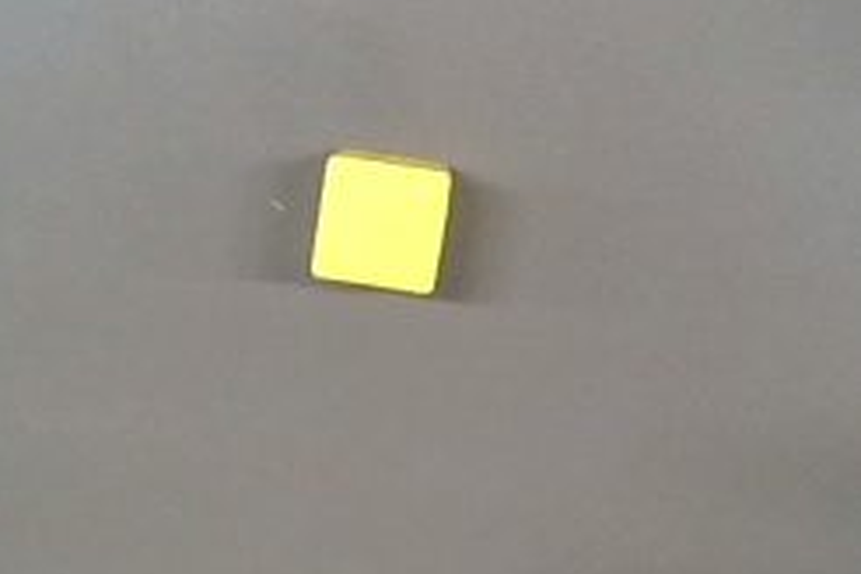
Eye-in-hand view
> In the real world, how wide is the yellow block near (x=379, y=239)?
Options: 0.050 metres | 0.093 metres
0.050 metres
> What's the depth to the yellow block near (x=379, y=239)?
Options: 0.114 metres | 0.248 metres | 1.175 metres | 0.539 metres
0.539 metres
